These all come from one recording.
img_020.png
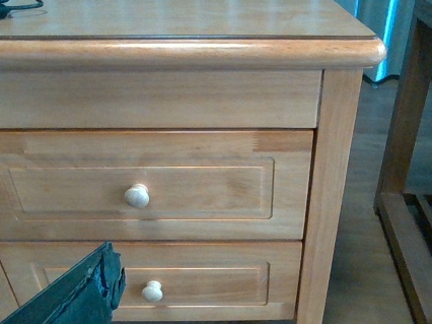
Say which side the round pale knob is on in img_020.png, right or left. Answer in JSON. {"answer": "left"}
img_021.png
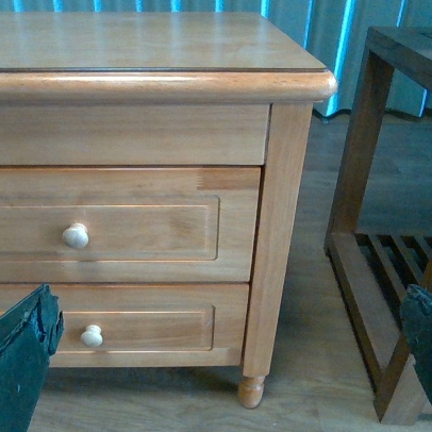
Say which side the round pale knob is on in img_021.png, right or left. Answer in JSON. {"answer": "left"}
